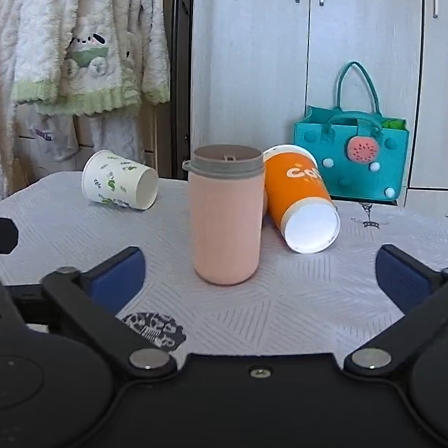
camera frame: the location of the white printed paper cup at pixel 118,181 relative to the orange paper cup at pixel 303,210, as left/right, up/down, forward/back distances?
Left: 20.7cm, up: 2.6cm and forward: 6.4cm.

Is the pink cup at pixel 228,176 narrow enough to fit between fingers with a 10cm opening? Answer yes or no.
Yes.

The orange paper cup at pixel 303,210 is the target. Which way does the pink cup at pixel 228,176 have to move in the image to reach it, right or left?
Right.

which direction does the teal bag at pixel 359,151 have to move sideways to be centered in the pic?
Left.

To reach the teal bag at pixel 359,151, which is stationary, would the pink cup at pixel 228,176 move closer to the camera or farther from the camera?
Farther.

